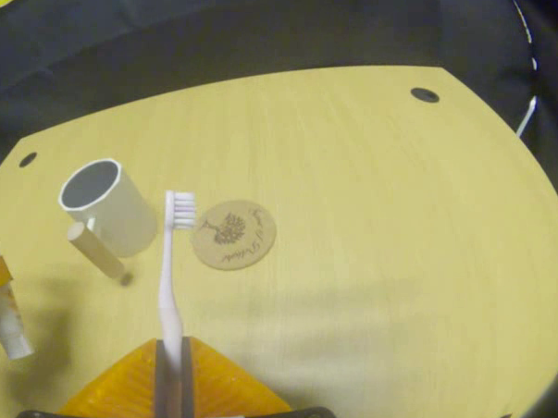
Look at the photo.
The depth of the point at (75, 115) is sixty-two centimetres.
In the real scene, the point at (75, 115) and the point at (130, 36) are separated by thirty-one centimetres, point to point.
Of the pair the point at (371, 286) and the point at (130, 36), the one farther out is the point at (130, 36).
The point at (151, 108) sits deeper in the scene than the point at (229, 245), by twenty-six centimetres.
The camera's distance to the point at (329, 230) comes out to thirty-one centimetres.
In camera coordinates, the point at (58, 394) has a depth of eighteen centimetres.
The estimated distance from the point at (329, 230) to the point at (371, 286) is eight centimetres.
